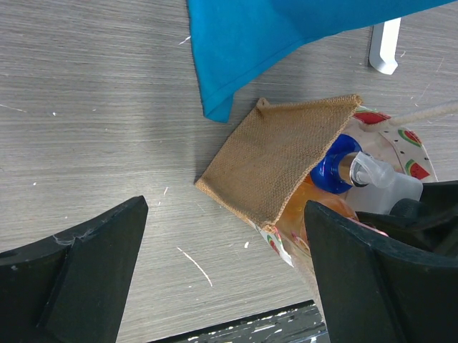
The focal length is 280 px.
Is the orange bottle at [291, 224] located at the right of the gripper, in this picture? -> yes
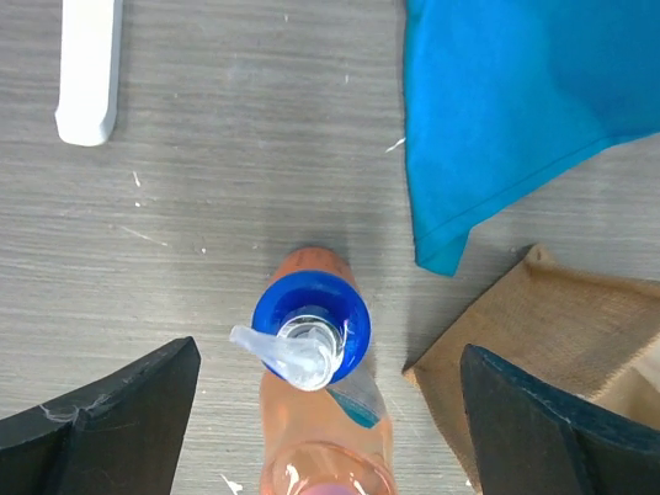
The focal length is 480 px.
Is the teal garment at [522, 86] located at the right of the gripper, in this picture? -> yes
